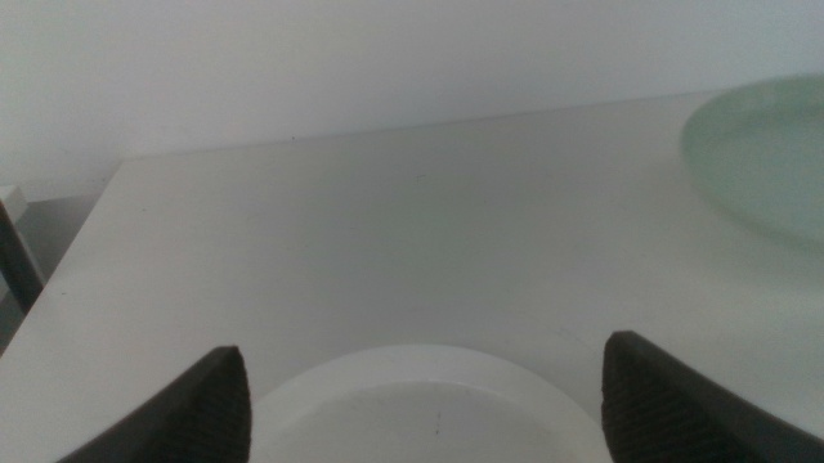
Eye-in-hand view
The white bowl seen at column 425, row 412: still ahead of the fingertips after they advance 10 cm in the direction they face? (yes/no)
Answer:
yes
To aim at the white bowl seen at column 425, row 412, must I shift up or down in what my camera sees? Tell me briefly.
Answer:
Should be down.
